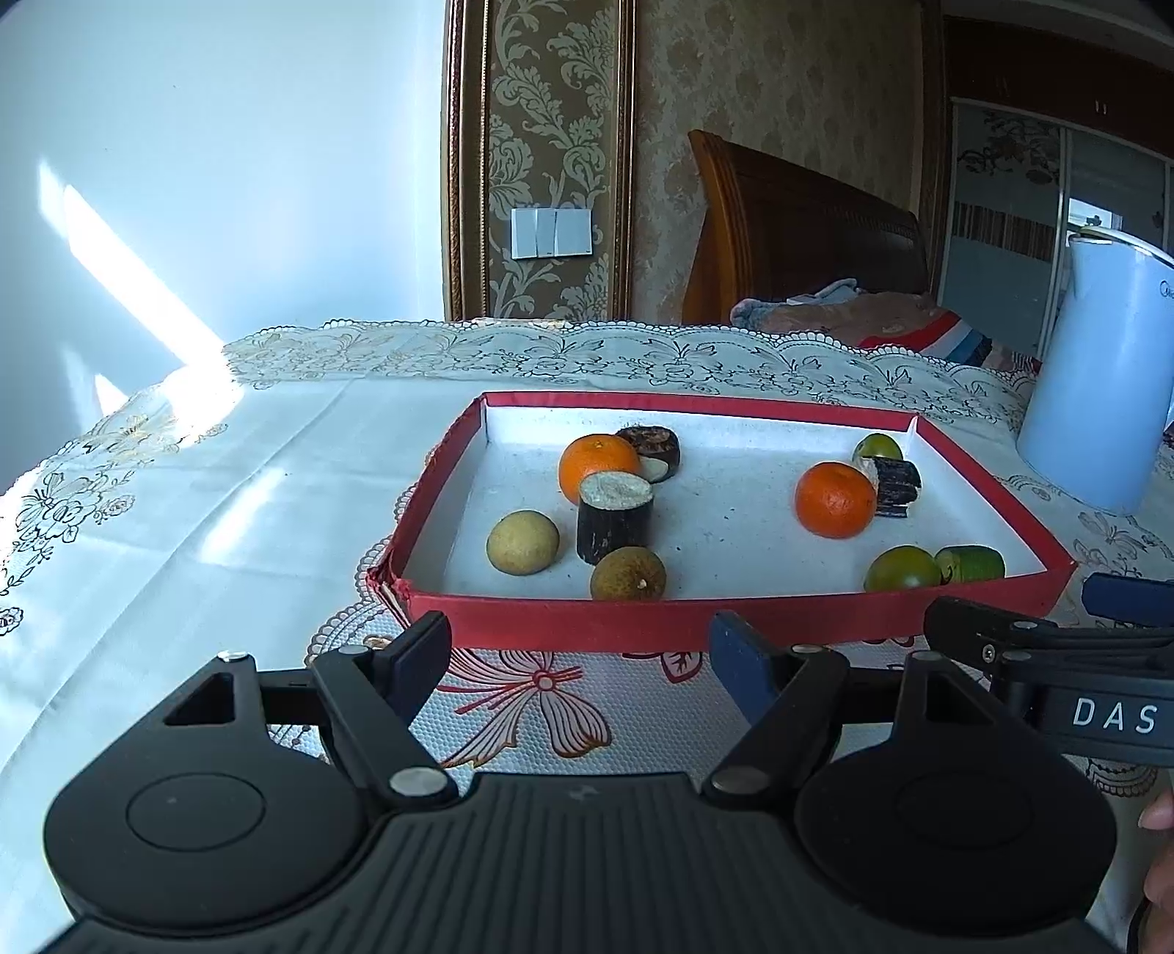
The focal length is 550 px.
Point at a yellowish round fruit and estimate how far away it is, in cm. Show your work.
Pixel: (523, 541)
Edge pixels: (486, 543), (559, 543)
Size in pixels = 559 − 486 = 73 px
Real size ≈ 3.2 cm
Distance = focal length × real size ÷ size in pixels = 550 × 3.2 ÷ 73 = 24.1 cm
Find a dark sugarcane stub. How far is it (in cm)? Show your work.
Pixel: (613, 498)
Edge pixels: (577, 516), (650, 521)
Size in pixels = √((650 − 577)² + (521 − 516)²) = 73 px
Real size ≈ 3.2 cm
Distance = focal length × real size ÷ size in pixels = 550 × 3.2 ÷ 73 = 24.1 cm
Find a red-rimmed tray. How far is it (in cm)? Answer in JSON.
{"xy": [731, 544], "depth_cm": 26.4}
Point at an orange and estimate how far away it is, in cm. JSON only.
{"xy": [833, 494], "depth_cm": 25.8}
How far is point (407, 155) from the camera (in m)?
0.706
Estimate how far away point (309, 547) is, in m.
0.251
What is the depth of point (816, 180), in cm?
137.0
